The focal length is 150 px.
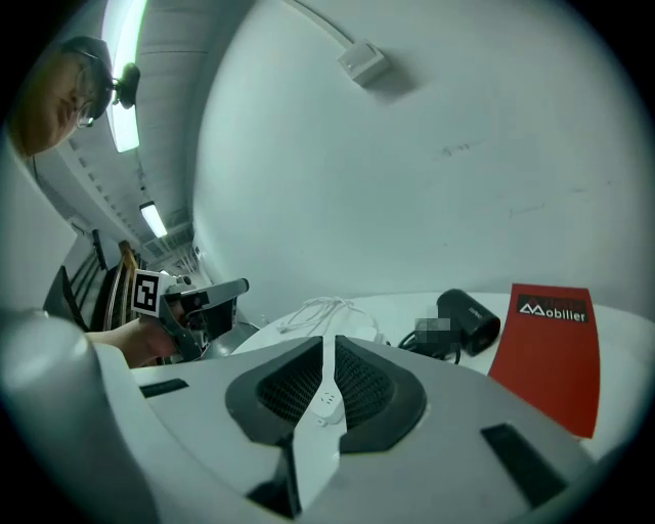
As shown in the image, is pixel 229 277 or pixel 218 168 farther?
pixel 229 277

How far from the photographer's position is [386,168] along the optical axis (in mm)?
315

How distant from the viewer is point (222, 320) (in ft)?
0.719

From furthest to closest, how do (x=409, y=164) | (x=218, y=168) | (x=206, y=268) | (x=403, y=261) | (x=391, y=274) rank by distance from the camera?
(x=206, y=268) → (x=218, y=168) → (x=391, y=274) → (x=403, y=261) → (x=409, y=164)

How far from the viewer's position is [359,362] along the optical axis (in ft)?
0.240

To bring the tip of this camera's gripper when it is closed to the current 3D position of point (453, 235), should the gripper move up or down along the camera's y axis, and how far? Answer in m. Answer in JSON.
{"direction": "up", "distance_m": 0.111}

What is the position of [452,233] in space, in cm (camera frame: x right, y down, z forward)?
(27.7, -6.3, 28.9)

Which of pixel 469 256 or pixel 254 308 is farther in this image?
pixel 254 308

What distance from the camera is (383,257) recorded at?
43.0 centimetres

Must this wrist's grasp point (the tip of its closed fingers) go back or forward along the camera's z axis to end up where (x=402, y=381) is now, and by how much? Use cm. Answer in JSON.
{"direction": "back", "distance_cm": 5.5}

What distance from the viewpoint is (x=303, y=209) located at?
0.534 metres

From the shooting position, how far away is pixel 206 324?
7.94 inches

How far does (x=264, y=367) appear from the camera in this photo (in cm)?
6.1

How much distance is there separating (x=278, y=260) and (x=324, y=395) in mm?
682

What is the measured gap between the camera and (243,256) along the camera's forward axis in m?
1.152

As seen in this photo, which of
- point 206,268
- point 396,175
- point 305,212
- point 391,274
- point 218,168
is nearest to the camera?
point 396,175

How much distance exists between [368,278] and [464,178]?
1.237 ft

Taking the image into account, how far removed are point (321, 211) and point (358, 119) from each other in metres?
0.284

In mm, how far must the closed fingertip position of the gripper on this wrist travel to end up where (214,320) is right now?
214

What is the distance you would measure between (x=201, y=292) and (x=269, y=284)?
35.22 inches

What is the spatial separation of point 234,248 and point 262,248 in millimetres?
531

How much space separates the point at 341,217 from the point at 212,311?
0.399 metres

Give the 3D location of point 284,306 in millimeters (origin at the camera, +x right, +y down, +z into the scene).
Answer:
(-326, 323, 1069)

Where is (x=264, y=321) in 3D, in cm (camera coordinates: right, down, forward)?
(-79.6, 74.1, 175.5)

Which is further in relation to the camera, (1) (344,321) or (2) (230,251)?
(2) (230,251)

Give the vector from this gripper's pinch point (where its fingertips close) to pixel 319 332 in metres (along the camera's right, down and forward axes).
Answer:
(-0.021, 0.162, 0.341)

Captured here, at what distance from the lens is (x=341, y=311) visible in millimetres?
493
